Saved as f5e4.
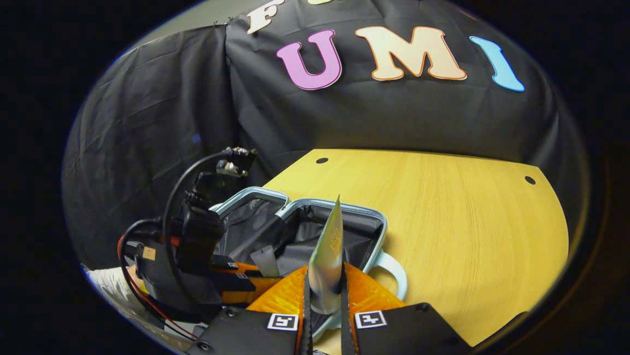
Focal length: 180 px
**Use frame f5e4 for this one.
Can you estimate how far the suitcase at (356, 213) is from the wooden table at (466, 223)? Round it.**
27 cm.

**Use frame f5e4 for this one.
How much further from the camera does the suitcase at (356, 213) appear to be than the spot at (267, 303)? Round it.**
28 cm.

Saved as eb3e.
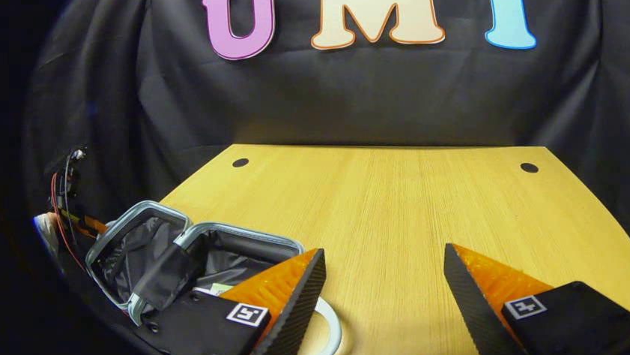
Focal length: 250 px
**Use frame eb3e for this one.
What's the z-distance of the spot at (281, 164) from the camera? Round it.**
71 cm.

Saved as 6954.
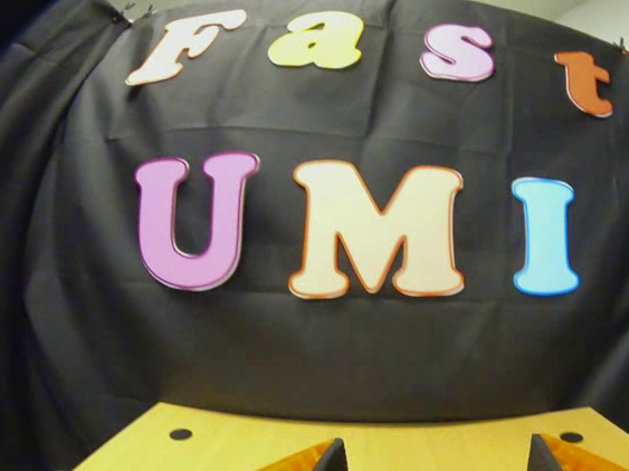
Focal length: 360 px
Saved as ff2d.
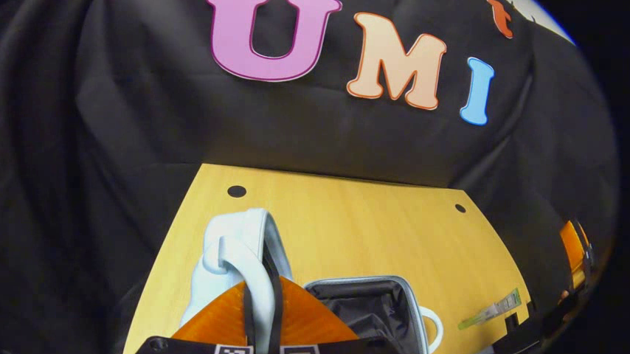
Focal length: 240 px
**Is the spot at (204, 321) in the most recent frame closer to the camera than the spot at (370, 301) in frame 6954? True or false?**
True.

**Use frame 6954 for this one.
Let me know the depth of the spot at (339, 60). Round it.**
68 cm.

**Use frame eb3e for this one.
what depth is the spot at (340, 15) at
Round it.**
49 cm.

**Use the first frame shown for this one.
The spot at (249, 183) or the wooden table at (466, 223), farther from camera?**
The spot at (249, 183).

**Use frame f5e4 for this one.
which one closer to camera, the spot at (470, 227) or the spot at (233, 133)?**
The spot at (470, 227).

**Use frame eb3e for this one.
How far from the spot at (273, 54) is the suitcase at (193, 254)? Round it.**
59 cm.

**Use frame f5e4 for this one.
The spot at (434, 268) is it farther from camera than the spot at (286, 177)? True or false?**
False.

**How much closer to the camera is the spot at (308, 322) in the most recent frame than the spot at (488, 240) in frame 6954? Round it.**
54 cm.

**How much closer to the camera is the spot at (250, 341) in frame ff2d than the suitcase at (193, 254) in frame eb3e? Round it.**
32 cm.

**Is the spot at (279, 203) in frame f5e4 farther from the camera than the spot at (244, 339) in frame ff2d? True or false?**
True.

